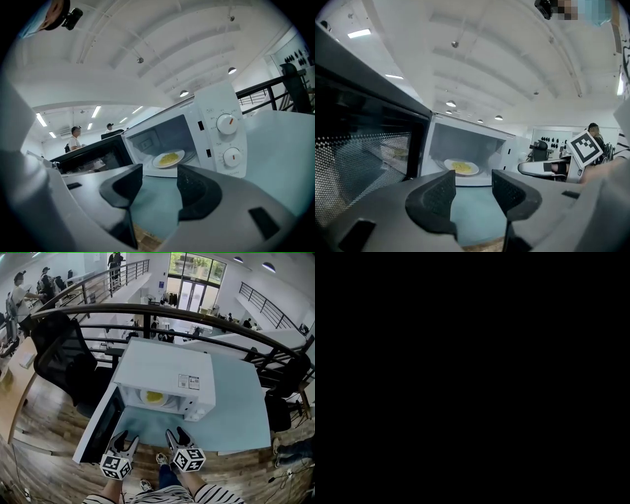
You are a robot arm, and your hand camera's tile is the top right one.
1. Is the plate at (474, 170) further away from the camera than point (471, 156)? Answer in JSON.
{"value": false}
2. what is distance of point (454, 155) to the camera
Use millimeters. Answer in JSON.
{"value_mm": 523}
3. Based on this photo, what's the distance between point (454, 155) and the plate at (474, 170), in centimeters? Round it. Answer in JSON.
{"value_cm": 22}
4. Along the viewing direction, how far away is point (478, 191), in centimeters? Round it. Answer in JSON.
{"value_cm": 27}
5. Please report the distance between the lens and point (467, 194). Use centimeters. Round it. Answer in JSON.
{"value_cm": 24}
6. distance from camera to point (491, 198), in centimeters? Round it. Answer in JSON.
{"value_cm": 25}
